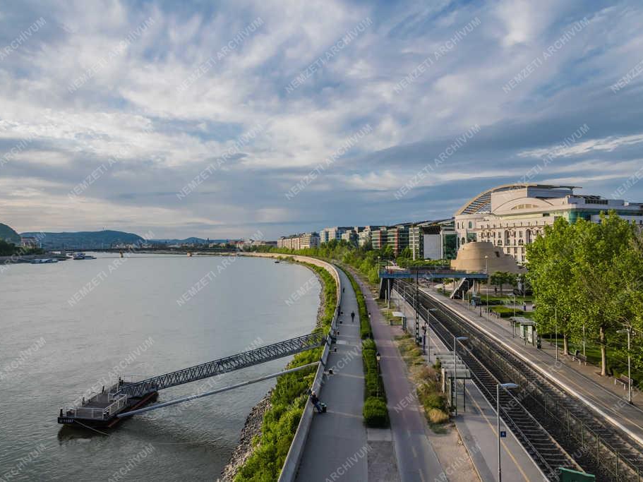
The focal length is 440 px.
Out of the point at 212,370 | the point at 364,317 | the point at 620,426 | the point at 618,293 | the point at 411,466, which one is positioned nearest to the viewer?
the point at 411,466

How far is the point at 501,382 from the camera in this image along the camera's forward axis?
26648 millimetres

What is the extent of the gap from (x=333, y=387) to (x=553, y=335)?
2320 cm

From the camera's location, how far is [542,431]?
65.3ft

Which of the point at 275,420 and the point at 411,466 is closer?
the point at 411,466

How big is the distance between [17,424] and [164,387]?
8114mm

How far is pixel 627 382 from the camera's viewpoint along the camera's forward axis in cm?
2537

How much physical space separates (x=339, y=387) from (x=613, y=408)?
44.8 ft

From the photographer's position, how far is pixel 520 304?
5863cm

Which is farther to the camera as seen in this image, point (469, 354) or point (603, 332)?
point (469, 354)

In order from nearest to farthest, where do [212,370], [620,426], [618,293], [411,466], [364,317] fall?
1. [411,466]
2. [620,426]
3. [618,293]
4. [212,370]
5. [364,317]

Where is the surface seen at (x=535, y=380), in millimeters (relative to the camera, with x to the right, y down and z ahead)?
(12973, 8506, 26981)

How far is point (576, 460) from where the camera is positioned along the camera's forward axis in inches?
687

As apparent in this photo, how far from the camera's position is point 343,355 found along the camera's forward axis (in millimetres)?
31446

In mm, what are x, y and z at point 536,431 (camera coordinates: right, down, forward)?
(9647, 8563, 19931)

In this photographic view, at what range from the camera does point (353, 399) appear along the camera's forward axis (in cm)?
2287

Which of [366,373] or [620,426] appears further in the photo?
[366,373]

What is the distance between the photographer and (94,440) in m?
23.5

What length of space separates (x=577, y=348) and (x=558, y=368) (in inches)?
152

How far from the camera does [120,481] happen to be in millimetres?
19827

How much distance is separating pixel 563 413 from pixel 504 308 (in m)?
34.0

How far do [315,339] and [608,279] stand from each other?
62.2 ft

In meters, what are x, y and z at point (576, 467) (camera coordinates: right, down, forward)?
(9.54, 8.51, 16.69)
